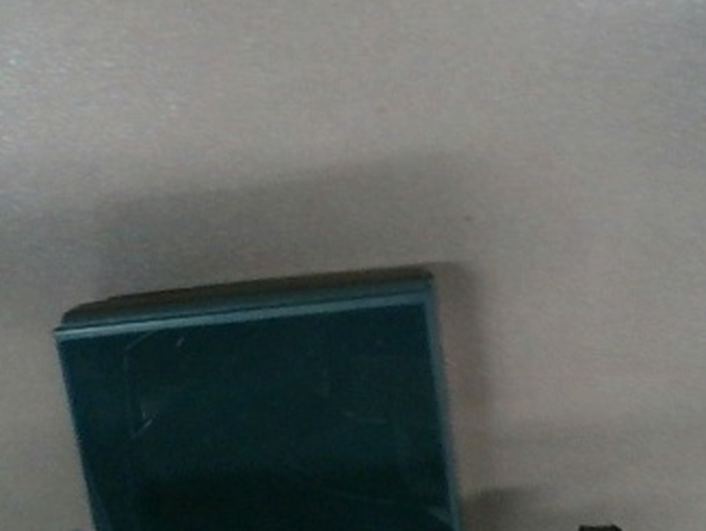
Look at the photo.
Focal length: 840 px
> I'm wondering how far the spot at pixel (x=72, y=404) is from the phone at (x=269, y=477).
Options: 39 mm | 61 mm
39 mm
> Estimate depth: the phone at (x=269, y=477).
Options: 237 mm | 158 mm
158 mm
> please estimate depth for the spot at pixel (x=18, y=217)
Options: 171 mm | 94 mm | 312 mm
171 mm
